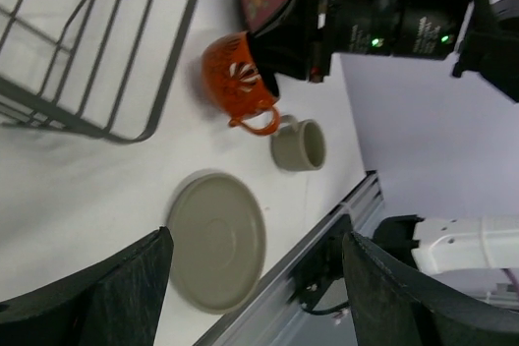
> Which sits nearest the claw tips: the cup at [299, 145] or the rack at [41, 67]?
the rack
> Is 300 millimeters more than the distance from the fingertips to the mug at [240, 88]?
yes
